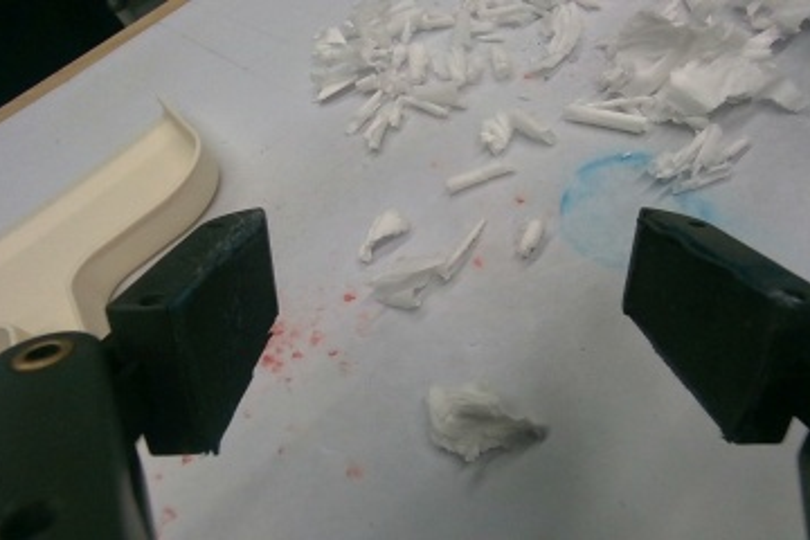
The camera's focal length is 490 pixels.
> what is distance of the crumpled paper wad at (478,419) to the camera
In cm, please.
13.0 centimeters
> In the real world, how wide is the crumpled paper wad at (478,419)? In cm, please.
1.8 centimeters
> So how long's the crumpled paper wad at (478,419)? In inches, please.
1.0 inches
